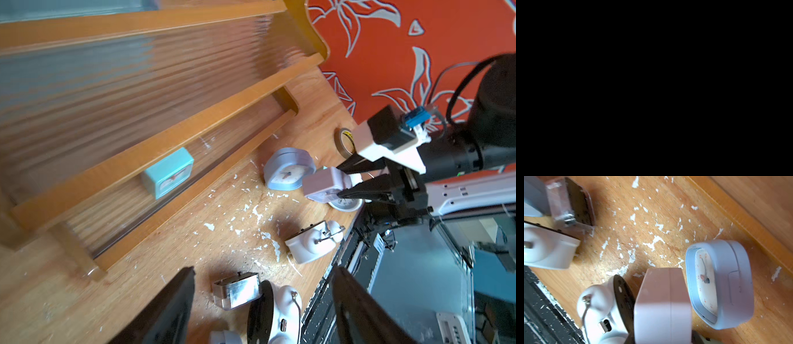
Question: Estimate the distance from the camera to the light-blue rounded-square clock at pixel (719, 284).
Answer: About 14.3cm

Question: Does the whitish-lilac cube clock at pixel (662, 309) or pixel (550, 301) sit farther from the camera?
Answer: Pixel (550, 301)

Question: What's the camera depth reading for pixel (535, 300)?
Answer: About 27.1cm

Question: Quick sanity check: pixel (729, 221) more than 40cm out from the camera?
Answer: No

